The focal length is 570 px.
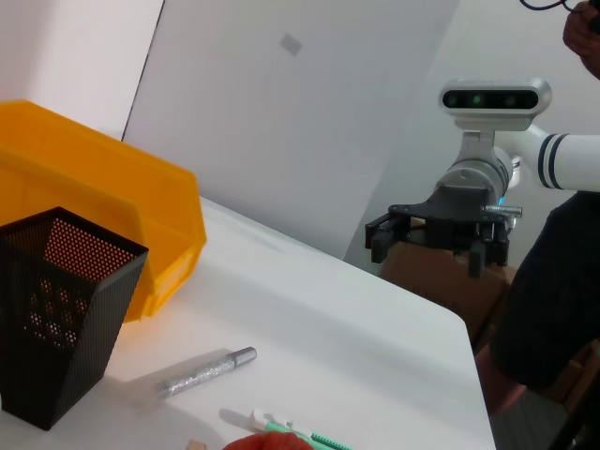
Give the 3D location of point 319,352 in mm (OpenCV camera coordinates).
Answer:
(25, 125, 575)

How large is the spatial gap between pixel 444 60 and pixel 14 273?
232.4 cm

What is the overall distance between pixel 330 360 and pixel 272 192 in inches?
14.98

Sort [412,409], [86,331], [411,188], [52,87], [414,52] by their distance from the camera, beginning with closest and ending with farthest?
1. [86,331]
2. [412,409]
3. [52,87]
4. [414,52]
5. [411,188]

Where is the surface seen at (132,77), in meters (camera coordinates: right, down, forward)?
(-0.237, -0.222, 0.847)

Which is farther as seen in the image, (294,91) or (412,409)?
(294,91)

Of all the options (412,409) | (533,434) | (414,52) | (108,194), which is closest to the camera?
(108,194)

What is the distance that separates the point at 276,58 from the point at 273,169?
0.163m

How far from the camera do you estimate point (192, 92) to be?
0.869 meters

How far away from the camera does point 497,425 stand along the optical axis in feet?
6.525

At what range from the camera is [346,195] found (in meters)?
0.879

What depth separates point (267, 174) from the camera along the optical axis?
0.887m

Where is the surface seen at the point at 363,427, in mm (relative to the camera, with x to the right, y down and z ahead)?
(59, 171, 489)

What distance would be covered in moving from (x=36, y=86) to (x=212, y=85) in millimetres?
280

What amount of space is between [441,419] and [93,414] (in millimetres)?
327

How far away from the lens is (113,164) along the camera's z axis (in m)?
0.549

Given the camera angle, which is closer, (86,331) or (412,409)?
(86,331)

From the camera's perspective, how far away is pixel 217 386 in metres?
0.463

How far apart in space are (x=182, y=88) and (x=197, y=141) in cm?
8.1

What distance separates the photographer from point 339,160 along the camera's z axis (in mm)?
866

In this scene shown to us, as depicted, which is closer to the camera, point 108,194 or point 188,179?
point 108,194

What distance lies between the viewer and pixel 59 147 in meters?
0.550

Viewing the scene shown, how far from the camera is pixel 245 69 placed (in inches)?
33.47
